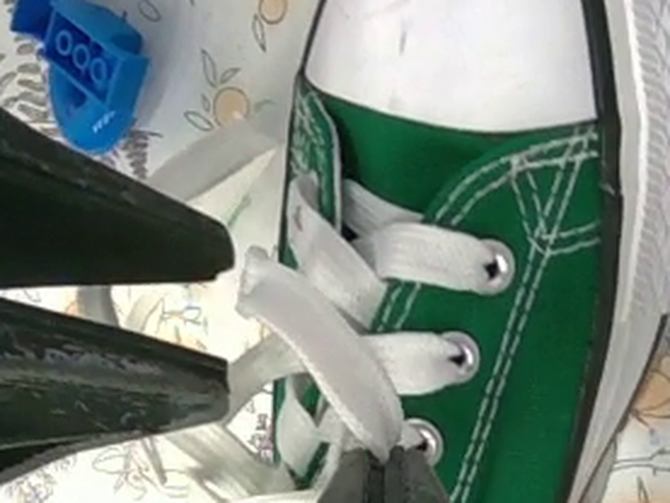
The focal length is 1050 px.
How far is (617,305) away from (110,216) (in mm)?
92

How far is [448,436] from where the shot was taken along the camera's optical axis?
0.608ft

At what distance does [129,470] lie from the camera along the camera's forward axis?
0.328 m

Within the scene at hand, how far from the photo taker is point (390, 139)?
7.80 inches

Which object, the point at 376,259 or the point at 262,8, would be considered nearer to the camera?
the point at 376,259

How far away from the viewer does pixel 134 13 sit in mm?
307

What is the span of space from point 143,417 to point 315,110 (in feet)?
0.237

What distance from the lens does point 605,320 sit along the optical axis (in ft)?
0.624

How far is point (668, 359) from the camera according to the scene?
212 mm

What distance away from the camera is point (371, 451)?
0.149 m

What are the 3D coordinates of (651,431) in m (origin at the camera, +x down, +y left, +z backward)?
(0.038, -0.067, -0.216)

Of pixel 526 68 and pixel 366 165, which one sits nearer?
pixel 526 68

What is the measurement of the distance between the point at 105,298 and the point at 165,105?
0.059 meters

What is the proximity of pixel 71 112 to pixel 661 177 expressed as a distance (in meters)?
0.183

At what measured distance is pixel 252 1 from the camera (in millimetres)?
277

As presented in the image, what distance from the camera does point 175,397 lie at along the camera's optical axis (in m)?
0.178

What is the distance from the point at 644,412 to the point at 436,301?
6.3 centimetres

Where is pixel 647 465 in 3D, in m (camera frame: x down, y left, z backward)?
(0.046, -0.067, -0.217)

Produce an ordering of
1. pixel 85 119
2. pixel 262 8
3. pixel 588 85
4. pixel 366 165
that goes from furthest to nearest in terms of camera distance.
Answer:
pixel 85 119, pixel 262 8, pixel 366 165, pixel 588 85

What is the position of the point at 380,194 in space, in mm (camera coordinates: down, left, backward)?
(-11, -9, -201)

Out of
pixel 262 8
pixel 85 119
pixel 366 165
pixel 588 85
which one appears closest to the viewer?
pixel 588 85

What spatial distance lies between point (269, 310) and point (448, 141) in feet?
0.158

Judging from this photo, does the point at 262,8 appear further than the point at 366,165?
Yes
